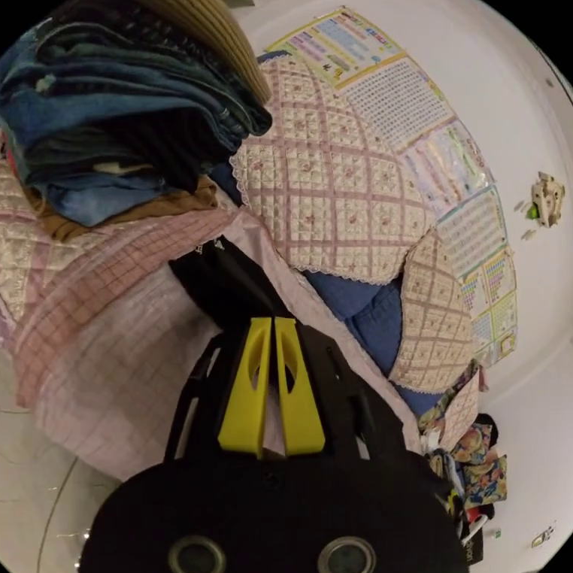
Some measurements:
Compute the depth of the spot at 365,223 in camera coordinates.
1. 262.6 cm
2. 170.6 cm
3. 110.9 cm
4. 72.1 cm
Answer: 3.
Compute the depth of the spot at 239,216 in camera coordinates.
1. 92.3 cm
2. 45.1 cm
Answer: 1.
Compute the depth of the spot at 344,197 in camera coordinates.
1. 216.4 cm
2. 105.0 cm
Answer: 2.
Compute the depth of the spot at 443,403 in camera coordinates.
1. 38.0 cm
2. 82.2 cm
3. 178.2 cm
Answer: 3.
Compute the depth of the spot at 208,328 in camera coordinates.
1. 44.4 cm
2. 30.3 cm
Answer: 1.
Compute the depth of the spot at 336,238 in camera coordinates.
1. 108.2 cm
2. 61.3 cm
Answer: 1.
